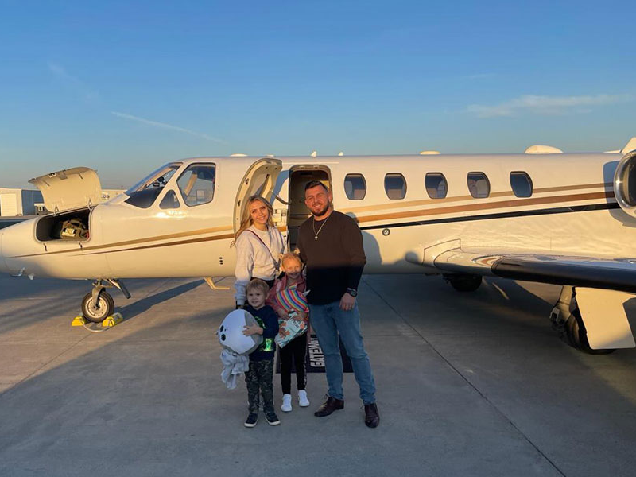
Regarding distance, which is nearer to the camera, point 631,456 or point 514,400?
point 631,456

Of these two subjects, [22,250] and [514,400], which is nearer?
[514,400]

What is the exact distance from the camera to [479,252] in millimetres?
7283

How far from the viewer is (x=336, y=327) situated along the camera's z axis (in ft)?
13.9

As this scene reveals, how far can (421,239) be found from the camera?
24.8ft

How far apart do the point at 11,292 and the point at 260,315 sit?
30.5 ft

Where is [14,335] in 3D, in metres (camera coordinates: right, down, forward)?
(-4.64, 1.48, 7.15)

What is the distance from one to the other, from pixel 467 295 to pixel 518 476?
6.66 m

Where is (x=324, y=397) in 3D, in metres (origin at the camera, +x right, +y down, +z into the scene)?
(0.07, 1.60, 4.66)

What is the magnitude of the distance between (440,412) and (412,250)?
351cm

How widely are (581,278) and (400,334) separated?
2739 mm

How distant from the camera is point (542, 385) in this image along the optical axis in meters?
4.99

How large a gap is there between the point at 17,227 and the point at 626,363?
896 centimetres

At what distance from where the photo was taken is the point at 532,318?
310 inches

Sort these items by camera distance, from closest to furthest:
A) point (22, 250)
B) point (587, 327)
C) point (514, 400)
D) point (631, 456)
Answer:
point (631, 456) → point (514, 400) → point (587, 327) → point (22, 250)

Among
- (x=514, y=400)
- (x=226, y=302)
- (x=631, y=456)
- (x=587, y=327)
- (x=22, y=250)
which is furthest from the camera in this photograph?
(x=226, y=302)

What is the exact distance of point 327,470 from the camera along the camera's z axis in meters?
3.45

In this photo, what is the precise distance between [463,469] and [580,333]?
3.51 m

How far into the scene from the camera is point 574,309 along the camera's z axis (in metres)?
6.16

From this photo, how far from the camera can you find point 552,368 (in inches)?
218

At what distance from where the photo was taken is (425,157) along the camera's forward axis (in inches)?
316

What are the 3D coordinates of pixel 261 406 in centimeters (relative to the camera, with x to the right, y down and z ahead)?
(-54, 161, 447)

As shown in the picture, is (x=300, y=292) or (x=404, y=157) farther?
(x=404, y=157)
